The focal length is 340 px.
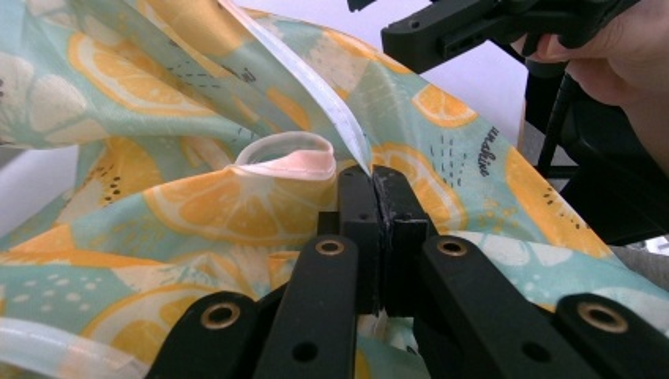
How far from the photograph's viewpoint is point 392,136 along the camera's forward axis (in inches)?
4.77

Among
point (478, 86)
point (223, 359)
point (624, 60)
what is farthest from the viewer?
point (478, 86)

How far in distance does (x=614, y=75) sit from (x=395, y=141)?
6.35 inches

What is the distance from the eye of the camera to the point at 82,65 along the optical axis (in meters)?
0.123

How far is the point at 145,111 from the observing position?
0.125m

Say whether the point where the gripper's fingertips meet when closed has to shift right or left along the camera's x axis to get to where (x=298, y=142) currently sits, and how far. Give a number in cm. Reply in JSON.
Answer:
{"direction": "left", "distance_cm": 2.3}

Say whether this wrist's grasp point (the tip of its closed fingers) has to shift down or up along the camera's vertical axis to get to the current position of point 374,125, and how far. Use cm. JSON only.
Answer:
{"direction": "up", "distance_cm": 2.5}

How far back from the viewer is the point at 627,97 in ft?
0.663

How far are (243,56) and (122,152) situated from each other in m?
0.074

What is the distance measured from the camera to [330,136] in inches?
4.96

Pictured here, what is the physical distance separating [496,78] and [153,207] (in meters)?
0.356

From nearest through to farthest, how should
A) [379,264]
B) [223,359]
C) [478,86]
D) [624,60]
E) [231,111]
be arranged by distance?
[223,359] < [379,264] < [231,111] < [624,60] < [478,86]

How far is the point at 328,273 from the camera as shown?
0.064m

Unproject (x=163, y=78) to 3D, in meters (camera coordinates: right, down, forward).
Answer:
(-0.069, -0.045, 0.138)

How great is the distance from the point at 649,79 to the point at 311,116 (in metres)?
0.184

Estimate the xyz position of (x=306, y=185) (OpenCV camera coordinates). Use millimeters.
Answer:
(-9, -1, 114)

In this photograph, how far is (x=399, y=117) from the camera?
0.389 feet

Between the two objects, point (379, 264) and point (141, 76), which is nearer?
point (379, 264)

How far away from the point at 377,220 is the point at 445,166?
51 millimetres

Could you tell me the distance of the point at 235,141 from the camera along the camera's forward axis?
13.9 cm

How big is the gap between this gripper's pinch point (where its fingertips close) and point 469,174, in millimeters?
39

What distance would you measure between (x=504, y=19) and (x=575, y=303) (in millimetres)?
102

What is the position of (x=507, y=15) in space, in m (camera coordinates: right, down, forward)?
(0.060, -0.061, 0.119)

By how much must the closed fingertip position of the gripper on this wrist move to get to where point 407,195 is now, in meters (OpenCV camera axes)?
(0.009, -0.001, -0.021)

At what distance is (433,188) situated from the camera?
0.118m

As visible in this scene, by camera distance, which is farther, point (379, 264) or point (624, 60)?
point (624, 60)
